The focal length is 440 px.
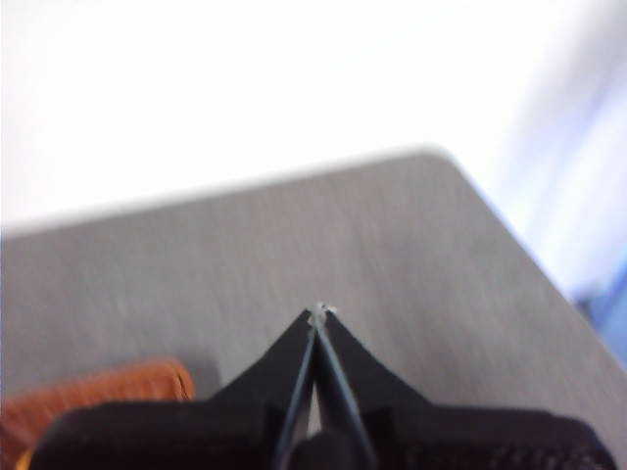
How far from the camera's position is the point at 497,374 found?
485 millimetres

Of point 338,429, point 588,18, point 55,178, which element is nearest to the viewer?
point 338,429

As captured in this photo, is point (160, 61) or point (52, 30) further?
point (160, 61)

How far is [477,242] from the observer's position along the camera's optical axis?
0.626 m

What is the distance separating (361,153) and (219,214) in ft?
0.832

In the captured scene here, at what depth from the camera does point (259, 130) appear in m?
0.652

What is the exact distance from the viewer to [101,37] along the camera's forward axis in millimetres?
507

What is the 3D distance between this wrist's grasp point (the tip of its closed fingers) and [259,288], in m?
0.451

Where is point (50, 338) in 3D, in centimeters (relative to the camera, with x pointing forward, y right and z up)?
(52.6, -32.1, -12.4)

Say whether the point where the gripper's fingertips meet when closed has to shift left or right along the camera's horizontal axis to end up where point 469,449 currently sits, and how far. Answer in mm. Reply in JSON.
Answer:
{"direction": "right", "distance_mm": 18}

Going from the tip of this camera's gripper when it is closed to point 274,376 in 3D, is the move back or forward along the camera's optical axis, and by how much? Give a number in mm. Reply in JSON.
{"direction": "back", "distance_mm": 45}

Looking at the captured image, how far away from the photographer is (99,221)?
66.9cm

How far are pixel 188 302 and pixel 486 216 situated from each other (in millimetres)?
442

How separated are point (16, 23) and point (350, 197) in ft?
1.542

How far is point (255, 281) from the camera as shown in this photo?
583mm

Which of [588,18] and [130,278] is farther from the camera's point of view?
[588,18]

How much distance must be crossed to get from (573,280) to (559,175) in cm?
46.6

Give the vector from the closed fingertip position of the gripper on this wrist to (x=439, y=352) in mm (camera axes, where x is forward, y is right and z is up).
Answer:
(370, 135, -110)

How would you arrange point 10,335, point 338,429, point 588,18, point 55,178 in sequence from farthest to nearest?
point 588,18, point 55,178, point 10,335, point 338,429

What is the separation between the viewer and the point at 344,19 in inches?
22.99

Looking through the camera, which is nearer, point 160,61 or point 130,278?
point 160,61

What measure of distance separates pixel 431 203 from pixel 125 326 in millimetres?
463

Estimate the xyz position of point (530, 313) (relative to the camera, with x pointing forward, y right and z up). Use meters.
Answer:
(0.540, 0.254, -0.098)

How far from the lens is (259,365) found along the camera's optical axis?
0.308ft

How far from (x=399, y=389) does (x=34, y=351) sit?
1.844ft

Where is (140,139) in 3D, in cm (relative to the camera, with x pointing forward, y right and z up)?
(60.7, -24.7, 12.9)

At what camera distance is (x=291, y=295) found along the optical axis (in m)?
0.566
